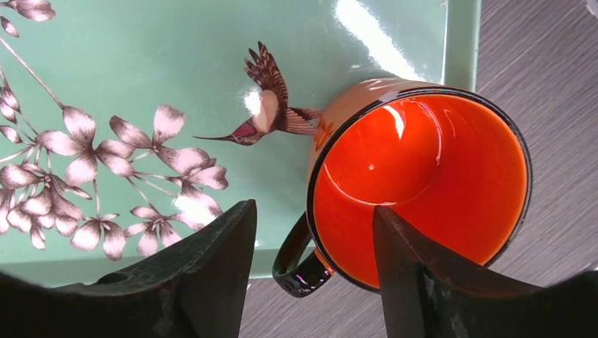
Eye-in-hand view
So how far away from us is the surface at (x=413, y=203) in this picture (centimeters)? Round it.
around 21 cm
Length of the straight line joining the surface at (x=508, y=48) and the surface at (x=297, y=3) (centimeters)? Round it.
around 12 cm
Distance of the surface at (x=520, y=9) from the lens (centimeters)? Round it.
around 20 cm
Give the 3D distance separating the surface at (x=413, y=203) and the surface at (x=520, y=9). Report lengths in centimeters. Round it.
around 12 cm
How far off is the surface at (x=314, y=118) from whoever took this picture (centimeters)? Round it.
around 22 cm
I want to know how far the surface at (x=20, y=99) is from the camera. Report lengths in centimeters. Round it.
around 22 cm
